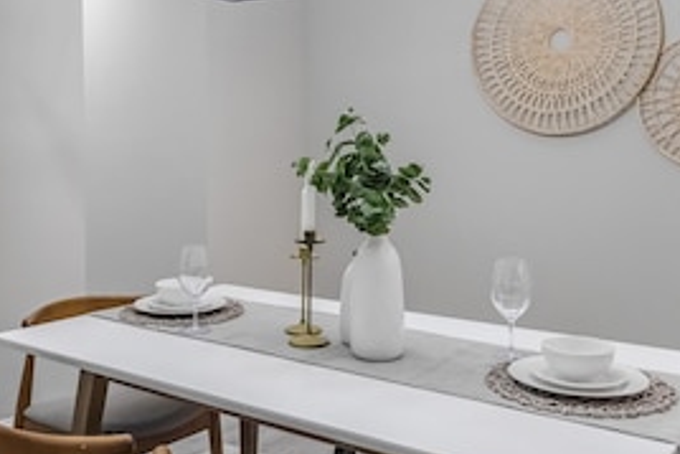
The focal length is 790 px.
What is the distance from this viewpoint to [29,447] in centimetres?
132

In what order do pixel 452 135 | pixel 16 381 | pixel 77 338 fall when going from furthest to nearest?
pixel 452 135 → pixel 16 381 → pixel 77 338

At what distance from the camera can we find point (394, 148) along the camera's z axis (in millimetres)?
4051

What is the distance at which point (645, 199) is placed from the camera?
3407 mm

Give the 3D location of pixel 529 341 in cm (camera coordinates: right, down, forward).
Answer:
(48, 29, 207)

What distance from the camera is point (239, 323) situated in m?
2.18

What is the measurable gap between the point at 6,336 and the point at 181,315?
46 cm

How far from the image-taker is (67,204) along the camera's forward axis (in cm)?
314

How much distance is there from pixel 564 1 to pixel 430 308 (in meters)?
1.60

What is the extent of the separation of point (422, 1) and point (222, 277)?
5.63ft

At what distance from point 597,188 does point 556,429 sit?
7.30 feet

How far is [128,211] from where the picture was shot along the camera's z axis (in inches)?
172

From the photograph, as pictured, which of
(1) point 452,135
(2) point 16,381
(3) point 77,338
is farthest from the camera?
(1) point 452,135

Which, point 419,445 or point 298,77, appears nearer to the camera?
point 419,445

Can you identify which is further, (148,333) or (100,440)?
(148,333)

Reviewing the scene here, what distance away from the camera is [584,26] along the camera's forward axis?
11.2 ft

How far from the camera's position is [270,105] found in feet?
13.7

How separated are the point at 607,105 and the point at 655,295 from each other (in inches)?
32.6

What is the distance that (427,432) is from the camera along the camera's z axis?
144 cm

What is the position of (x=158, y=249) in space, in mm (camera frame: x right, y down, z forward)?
(-1039, 122, 4435)

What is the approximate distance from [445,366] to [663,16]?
2.18 m

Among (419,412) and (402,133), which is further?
(402,133)

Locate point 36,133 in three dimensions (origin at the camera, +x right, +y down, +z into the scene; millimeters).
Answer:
(-1184, -368, 2978)
